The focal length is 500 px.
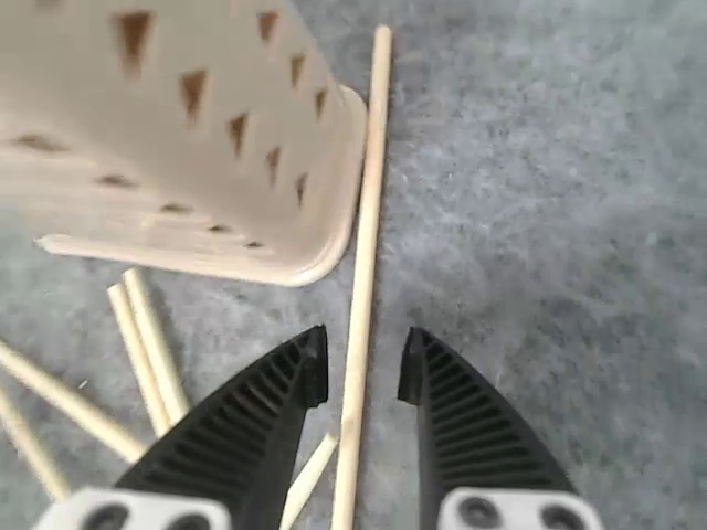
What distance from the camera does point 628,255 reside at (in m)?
0.132

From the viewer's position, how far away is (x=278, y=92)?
121 millimetres

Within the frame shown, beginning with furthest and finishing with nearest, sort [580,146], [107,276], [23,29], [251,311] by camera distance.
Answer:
[107,276]
[251,311]
[580,146]
[23,29]

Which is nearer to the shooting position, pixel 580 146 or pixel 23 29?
pixel 23 29

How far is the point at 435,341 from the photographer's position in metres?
0.119

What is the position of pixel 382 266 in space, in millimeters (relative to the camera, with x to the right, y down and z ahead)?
(5, 0, 154)

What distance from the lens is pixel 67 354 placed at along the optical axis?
18.6 cm

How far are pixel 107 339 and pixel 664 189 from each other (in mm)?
186

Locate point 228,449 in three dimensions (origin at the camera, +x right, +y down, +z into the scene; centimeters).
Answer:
(-2.4, 3.2, 8.7)

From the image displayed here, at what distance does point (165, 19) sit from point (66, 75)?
23mm

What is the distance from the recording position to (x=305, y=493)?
143 mm

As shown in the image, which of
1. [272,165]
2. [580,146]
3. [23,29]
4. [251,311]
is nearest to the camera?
[23,29]

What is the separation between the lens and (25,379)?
0.189 meters

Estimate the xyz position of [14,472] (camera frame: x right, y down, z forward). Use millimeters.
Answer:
(-128, 75, 181)

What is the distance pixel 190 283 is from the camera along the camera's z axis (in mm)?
177

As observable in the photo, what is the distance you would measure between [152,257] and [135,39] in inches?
4.40

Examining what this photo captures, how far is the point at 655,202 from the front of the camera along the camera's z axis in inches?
5.24

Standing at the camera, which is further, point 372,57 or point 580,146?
point 372,57

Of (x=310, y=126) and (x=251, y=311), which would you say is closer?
(x=310, y=126)

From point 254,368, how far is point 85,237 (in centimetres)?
11.3

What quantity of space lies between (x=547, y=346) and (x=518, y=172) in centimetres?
5.1

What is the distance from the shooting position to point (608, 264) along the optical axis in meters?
0.133

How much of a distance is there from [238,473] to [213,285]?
100 millimetres
